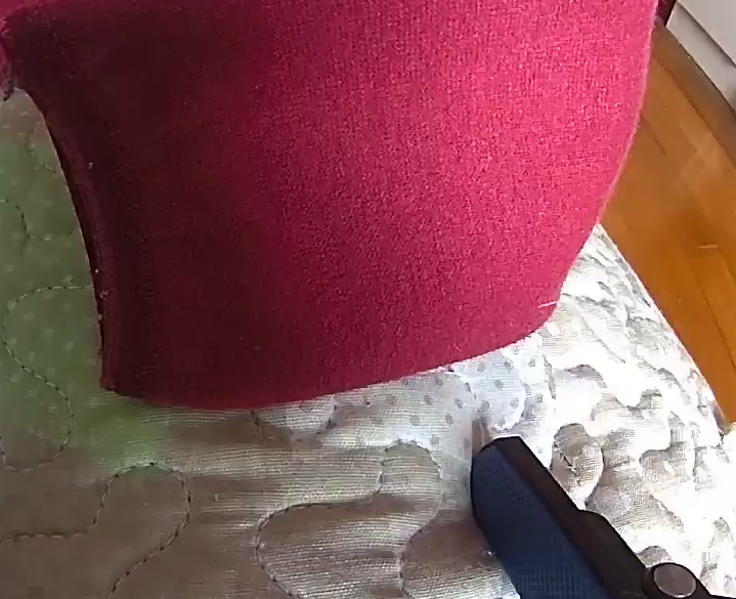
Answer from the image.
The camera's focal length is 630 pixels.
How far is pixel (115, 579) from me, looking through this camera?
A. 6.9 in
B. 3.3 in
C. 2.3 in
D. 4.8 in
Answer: B
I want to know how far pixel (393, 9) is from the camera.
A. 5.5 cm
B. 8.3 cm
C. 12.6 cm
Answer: B
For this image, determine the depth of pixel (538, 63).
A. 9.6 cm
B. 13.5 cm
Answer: A
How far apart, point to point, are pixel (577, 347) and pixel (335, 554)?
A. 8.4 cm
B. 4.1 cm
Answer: A
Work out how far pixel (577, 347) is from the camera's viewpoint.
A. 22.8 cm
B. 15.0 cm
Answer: B
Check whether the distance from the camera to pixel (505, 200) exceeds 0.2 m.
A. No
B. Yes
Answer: A
